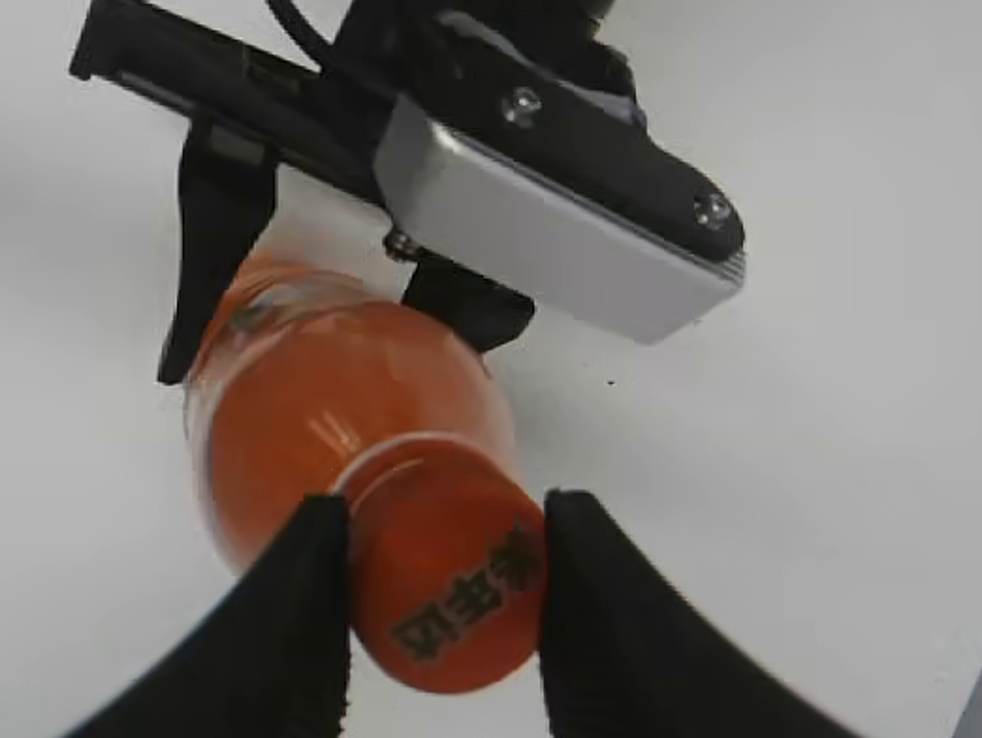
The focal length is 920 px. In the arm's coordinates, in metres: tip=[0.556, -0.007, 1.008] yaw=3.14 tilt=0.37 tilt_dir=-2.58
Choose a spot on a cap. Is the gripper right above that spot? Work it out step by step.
Cap: at (454, 590)
Going straight down, the gripper lands at: (448, 571)
Gap right in the picture ≈ -0.003 m
Gap up in the picture ≈ 0.002 m
Picture right, in the arm's axes = (cos(yaw), sin(yaw)) = (cos(3.14), sin(3.14)) = (-1.000, 0.002)
Picture up, in the arm's axes = (-sin(yaw), cos(yaw)) = (-0.002, -1.000)
Move = gap right × picture right + gap up × picture up = -0.003 × (-1.000, 0.002) + 0.002 × (-0.002, -1.000) = (0.003, -0.002) m
New position = tip + move = (0.556, -0.007) + (0.003, -0.002) = (0.559, -0.009) m
Length of the move = √(0.003² + (-0.002)²) = 0.004 m
Lined up (within 0.02 m)? 0.004 < 0.02, so yes
